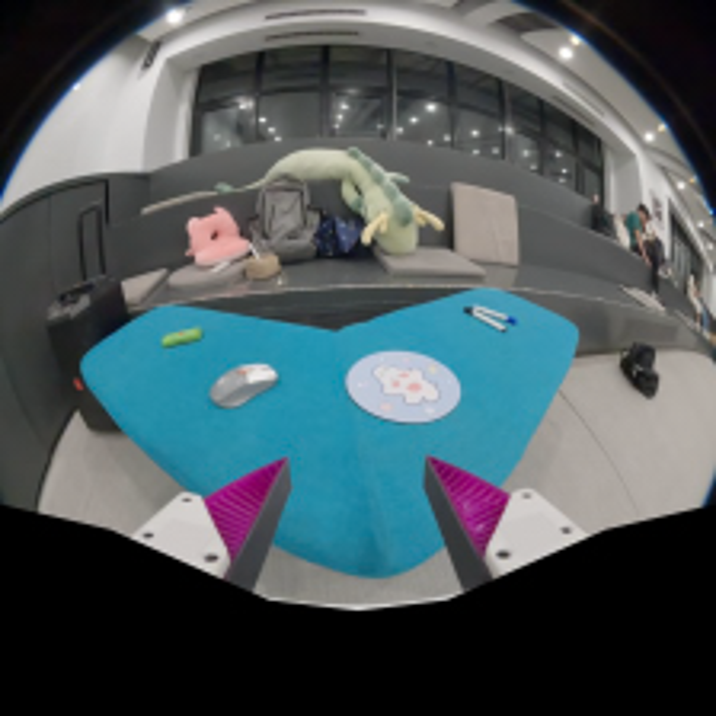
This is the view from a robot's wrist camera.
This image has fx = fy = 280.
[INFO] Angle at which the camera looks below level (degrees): 32
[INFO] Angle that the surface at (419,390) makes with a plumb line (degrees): 88
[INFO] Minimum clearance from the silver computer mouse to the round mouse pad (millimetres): 120
